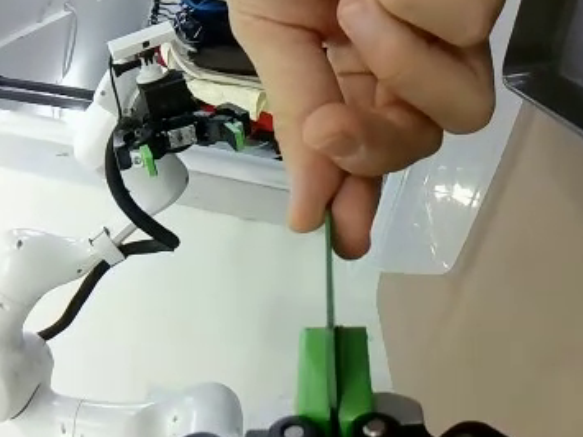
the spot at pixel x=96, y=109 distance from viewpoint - 74.0 centimetres.
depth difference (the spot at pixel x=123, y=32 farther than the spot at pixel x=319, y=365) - 517.5 centimetres.
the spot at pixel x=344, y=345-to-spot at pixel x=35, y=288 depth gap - 65.9 centimetres.
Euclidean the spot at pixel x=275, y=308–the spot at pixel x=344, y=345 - 185.2 centimetres.
